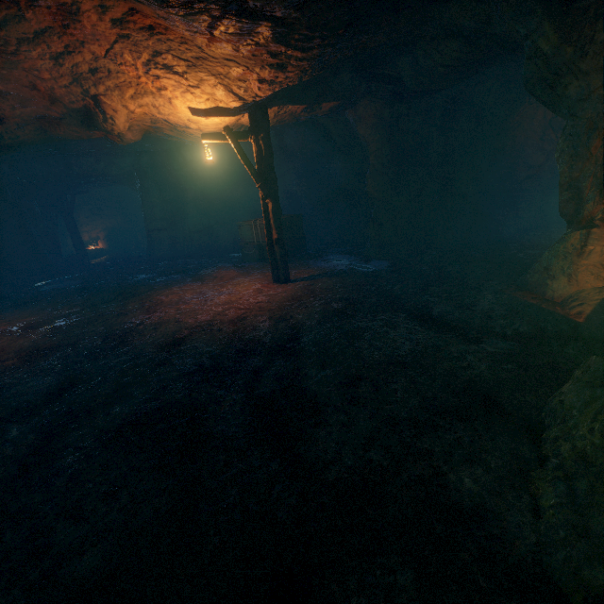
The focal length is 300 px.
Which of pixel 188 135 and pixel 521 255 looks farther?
pixel 188 135

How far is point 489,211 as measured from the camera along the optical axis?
37.3 feet

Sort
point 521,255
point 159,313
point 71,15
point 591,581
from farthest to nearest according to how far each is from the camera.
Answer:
point 521,255, point 159,313, point 71,15, point 591,581

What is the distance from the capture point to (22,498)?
9.58 ft

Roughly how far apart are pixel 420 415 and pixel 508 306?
3.59m

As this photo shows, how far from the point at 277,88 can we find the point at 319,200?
7.42 m

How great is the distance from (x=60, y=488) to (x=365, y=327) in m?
4.52

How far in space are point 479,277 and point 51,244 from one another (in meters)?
20.2

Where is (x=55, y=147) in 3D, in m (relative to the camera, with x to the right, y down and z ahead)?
(-9.57, -5.98, 11.71)

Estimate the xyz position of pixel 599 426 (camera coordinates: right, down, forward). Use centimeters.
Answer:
(227, 95, 230)

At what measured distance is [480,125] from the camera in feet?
32.9

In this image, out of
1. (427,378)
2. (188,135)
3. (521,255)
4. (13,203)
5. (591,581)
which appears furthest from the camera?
(13,203)

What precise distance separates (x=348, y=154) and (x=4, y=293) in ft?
49.2

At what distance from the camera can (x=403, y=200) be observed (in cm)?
1011

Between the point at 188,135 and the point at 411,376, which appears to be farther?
the point at 188,135

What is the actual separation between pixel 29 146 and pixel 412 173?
43.8ft

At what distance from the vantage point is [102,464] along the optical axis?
3.20m

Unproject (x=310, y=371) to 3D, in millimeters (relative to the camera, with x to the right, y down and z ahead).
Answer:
(117, 1008, 4391)

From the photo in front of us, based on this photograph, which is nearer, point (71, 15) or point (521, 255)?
point (71, 15)

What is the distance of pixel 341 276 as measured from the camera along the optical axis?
9.16 metres

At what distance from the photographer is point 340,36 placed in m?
4.79

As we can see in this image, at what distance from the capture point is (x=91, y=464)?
10.5ft

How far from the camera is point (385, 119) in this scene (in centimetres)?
909
